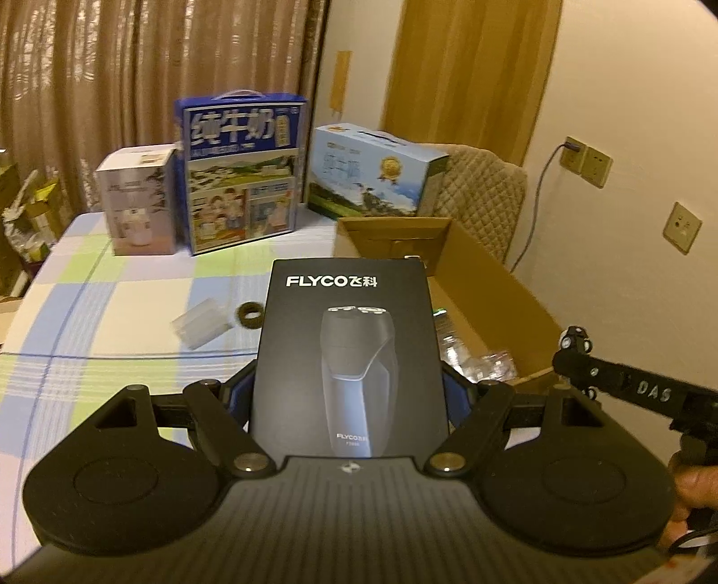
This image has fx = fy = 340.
### What is the distance between the surface at <231, 37> and the black FLYCO shaver box located at <348, 354>, measured point to point?
[A] 1548 millimetres
[B] 2184 millimetres
A

### Checking: how far is the lighter blue milk carton located at <378, 178> from my camera right now?
[A] 185 millimetres
[B] 1215 millimetres
[C] 347 millimetres
[D] 649 millimetres
D

### At what distance from the camera does the black FLYCO shaver box located at <348, 354> appear?
[A] 248 millimetres
[B] 132 millimetres
B

### 20 millimetres — is the surface at <592, 515> closer than that to the camera?
[A] No
[B] Yes
A

### In terms of depth, which comes first from the camera: the surface at <304, 59> or the tall blue milk carton located at <242, 171>?
[A] the tall blue milk carton located at <242, 171>
[B] the surface at <304, 59>
A

### Compare the depth of the white carton located at <137, 207> and the surface at <409, 426>; which is closer to the camera?
[A] the surface at <409, 426>
[B] the white carton located at <137, 207>
A

